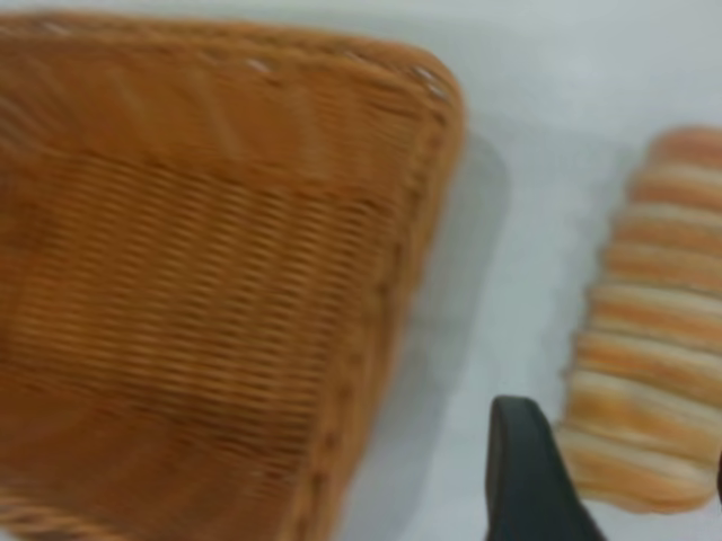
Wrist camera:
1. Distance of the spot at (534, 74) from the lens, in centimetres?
31
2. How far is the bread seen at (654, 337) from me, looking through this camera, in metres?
0.23
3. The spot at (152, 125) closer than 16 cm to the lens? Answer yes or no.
No
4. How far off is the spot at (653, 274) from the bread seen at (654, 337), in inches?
1
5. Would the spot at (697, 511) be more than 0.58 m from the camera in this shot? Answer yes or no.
No
